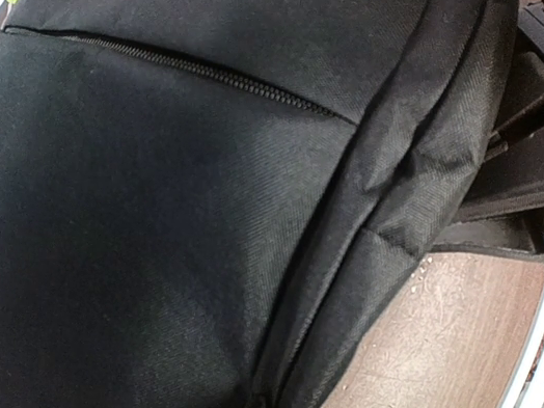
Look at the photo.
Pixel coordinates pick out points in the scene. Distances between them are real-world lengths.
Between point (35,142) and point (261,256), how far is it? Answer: ~0.092 metres
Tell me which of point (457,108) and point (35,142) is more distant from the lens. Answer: point (35,142)
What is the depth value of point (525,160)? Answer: ~0.070 metres
